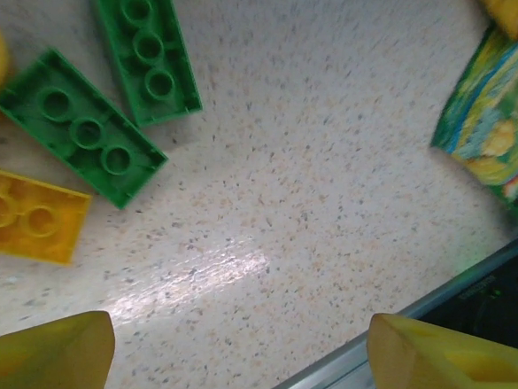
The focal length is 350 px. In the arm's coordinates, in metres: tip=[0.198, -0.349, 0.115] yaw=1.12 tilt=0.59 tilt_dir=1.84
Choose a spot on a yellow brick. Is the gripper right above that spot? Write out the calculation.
Yellow brick: at (13, 210)
Spot straight below the gripper: (155, 253)
Gap right in the image ≈ -0.060 m
Gap up in the image ≈ 0.028 m
Image right, in the arm's axes = (cos(yaw), sin(yaw)) = (cos(1.12), sin(1.12)) = (0.436, 0.900)
Image up, in the arm's axes = (-sin(yaw), cos(yaw)) = (-0.900, 0.436)
Move = gap right · image right + gap up · image up = -0.060 · (0.436, 0.900) + 0.028 · (-0.900, 0.436) = (-0.051, -0.042) m
New position = tip + move = (0.198, -0.349) + (-0.051, -0.042) = (0.147, -0.391) m
Length of the move = √((-0.051)² + (-0.042)²) = 0.066 m
Lined up (within 0.02 m)? 0.066 ≥ 0.02, so no
